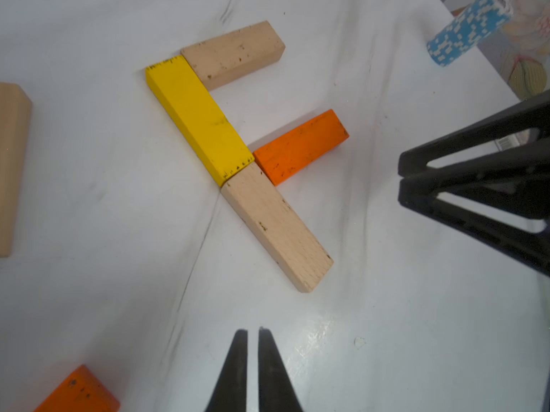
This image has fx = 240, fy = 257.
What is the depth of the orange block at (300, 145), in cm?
18.2
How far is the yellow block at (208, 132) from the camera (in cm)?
15.6
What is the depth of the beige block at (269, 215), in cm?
15.6
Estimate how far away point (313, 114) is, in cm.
21.9
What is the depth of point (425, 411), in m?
0.18
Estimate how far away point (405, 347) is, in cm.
18.8
